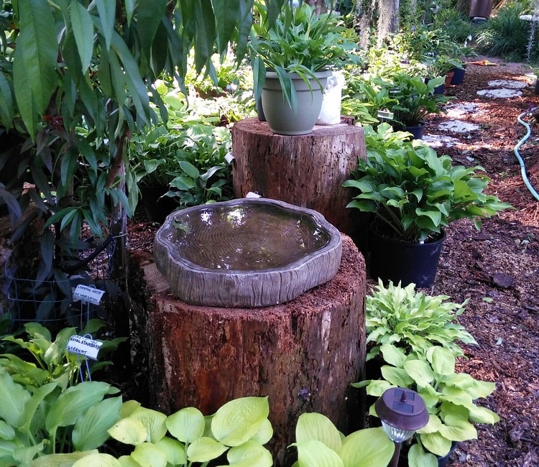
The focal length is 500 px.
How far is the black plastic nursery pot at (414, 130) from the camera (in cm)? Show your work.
Edges: (405, 130), (424, 130)
Real size ≈ 19.9 cm
Apparent size = 424 - 405 = 19 px
Distance = focal length · real size / apparent size = 500 · 19.9 / 19 = 523.7 cm
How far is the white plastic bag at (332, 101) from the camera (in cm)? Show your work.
Edges: (340, 71), (327, 125)
Real size ≈ 34.1 cm
Apparent size = √((340 - 327)² + (125 - 71)²) = 56 px
Distance = focal length · real size / apparent size = 500 · 34.1 / 56 = 304.5 cm
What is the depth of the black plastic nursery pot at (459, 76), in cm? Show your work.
Edges: (460, 67), (457, 85)
Real size ≈ 31.2 cm
Apparent size = √((460 - 457)² + (85 - 67)²) = 18 px
Distance = focal length · real size / apparent size = 500 · 31.2 / 18 = 866.7 cm
